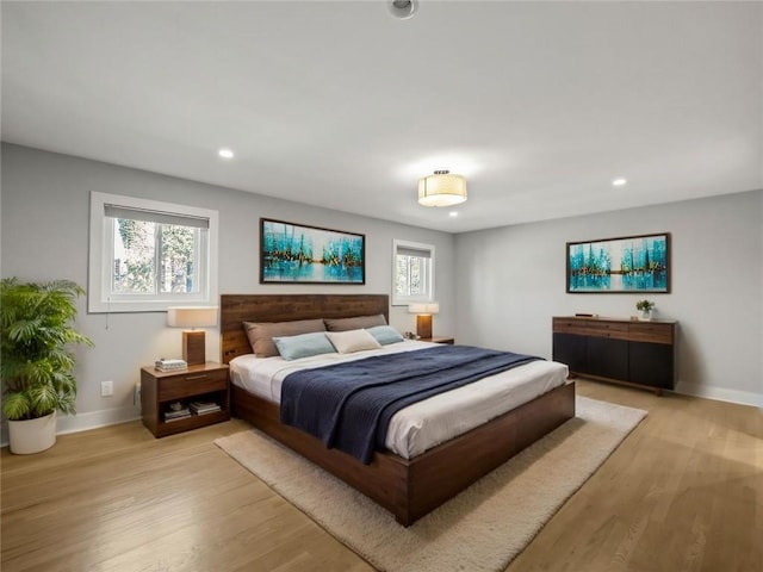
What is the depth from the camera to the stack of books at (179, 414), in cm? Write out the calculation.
Edges: (164, 415), (189, 409)
True span parallel to the image plane ≈ 23.9 cm
Span in the image = √((189 - 164)² + (415 - 409)²) = 26 px
Focal length ≈ 360 px
Distance from the camera = focal length × true span / span in the image = 360 × 23.9 / 26 = 330.9 cm
